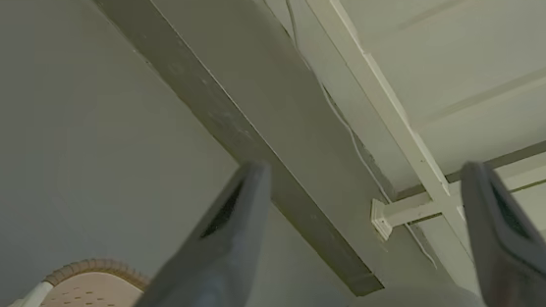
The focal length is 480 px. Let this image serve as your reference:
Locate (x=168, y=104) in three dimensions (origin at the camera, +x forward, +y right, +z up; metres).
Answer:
(0.751, -0.153, 0.073)

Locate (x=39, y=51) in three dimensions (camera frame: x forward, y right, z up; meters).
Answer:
(0.608, -0.271, 0.120)

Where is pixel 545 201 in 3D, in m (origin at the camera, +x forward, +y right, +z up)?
(1.051, 0.634, -0.114)

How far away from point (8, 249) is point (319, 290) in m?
0.550

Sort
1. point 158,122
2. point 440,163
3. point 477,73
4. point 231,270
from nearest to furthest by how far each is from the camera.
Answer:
1. point 231,270
2. point 158,122
3. point 477,73
4. point 440,163

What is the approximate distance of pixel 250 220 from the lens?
9.7 centimetres

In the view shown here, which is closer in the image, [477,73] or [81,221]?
[81,221]

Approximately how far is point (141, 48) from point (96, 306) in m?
0.396

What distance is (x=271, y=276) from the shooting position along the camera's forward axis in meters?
0.802

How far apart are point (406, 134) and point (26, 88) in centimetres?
60.1

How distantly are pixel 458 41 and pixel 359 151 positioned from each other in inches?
13.25

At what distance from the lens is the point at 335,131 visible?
103.3cm

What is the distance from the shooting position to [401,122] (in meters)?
0.861

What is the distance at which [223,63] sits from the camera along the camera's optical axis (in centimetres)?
77.6

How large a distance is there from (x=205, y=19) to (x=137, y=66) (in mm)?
133

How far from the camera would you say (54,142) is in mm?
582

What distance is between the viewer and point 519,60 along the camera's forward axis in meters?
0.861

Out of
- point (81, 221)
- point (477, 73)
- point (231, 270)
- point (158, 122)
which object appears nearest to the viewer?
point (231, 270)

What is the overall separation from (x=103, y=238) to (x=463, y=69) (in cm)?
69.4

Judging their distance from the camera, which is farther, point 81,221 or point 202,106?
point 202,106

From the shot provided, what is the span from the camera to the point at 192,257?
87 millimetres

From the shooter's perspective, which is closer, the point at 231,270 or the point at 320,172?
the point at 231,270

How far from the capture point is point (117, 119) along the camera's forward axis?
66.5cm
